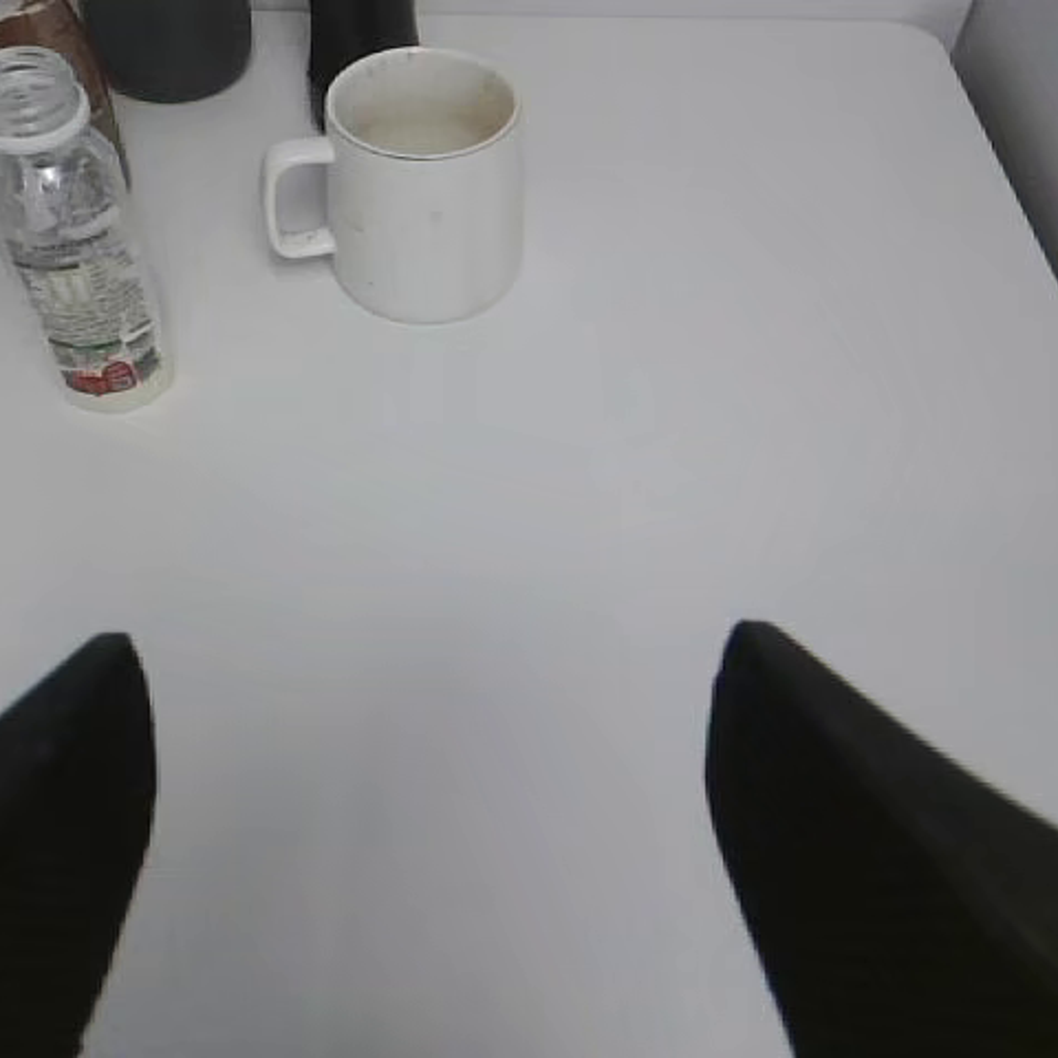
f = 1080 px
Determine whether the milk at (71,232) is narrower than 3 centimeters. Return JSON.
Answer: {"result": false}
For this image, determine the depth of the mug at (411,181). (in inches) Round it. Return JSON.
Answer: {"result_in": 17}
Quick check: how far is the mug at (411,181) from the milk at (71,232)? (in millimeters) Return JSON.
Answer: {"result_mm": 130}
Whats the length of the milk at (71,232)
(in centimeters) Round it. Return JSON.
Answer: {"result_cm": 14}
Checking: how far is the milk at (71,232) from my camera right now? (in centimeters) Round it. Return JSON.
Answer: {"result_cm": 39}
